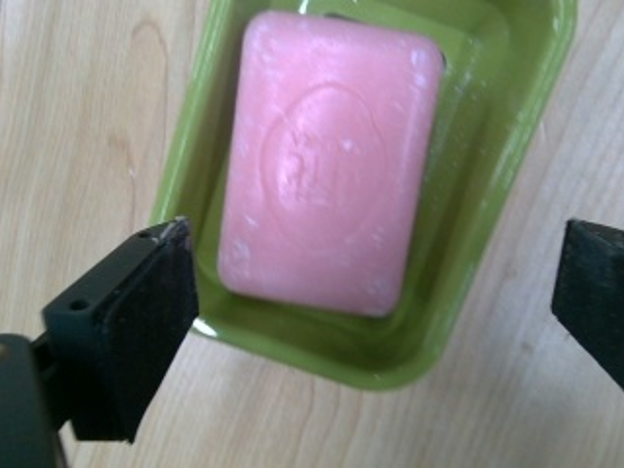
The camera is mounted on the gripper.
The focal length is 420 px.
> How much distance separates the camera from the green plastic soap dish near 504,125, in millimeters? It may not be in the frame, in which case answer "N/A".
111
> distance camera the point at 348,365
Answer in millimeters.
121
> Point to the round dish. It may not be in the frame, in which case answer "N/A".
N/A
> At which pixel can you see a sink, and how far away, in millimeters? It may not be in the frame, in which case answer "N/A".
N/A
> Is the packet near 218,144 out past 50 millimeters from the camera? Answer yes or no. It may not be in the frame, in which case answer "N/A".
N/A
